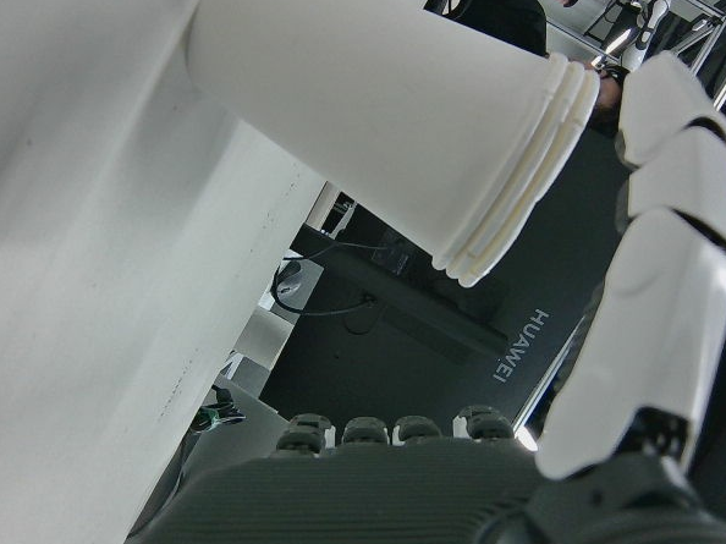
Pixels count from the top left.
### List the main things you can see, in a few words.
Stacked cups, robot hand, monitor, cables, white table

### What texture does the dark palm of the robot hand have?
It has a ribbed texture of fine parallel ridges.

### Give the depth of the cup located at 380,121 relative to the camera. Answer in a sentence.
The z-distance from the camera to the cup located at 380,121 is 17.0 centimeters.

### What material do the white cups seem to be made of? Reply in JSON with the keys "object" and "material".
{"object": "white cups", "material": "paper"}

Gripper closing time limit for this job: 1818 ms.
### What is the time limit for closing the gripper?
The gripper closing time limit is 1818 ms.

